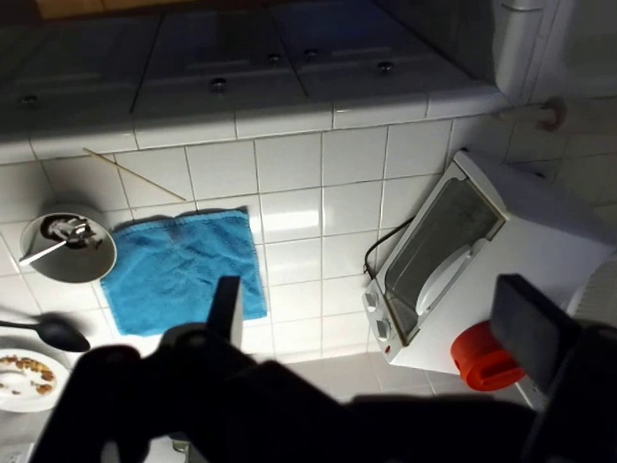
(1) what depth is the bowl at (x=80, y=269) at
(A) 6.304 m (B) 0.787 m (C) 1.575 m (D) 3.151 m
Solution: B
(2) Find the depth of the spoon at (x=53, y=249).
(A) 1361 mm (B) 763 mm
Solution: B
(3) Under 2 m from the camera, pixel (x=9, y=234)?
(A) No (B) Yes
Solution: B
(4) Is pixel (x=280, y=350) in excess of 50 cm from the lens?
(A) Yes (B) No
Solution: A
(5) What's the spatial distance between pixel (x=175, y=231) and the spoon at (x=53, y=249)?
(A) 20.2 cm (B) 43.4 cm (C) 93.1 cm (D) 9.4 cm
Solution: A
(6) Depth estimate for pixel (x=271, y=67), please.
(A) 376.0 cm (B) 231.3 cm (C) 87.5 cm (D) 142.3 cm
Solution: C
